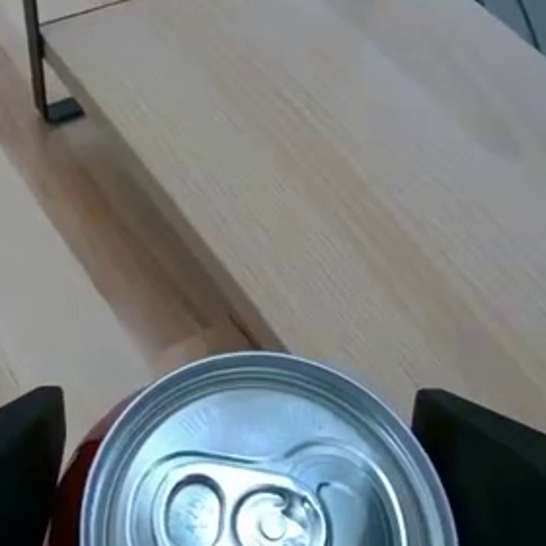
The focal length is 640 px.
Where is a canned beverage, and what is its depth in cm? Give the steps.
Pixel: (256, 537)
Edges: (59, 504), (447, 504)
Span in the image = 447 − 59 = 388 px
Real span ≈ 5.3 cm
Distance from the camera = focal length × real span / span in the image = 640 × 5.3 / 388 = 8.7 cm
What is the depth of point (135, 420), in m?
0.087
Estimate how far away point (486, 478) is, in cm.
8.5
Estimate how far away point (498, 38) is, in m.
0.279
